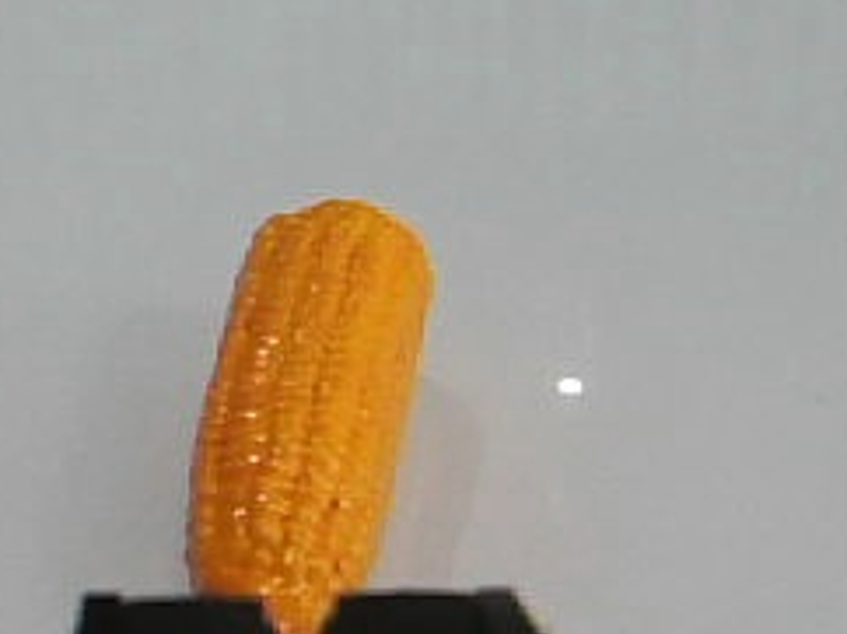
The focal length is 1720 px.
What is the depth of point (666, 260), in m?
0.467
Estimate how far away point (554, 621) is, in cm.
35.2
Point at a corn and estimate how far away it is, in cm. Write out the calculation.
Pixel: (309, 394)
Endpoints: (205, 403), (400, 445)
Apparent span = √((400 − 205)² + (445 − 403)²) = 199 px
True span ≈ 4.2 cm
Depth = focal length × true span ÷ apparent span = 1720 × 4.2 ÷ 199 = 36.3 cm
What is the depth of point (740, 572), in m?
0.361
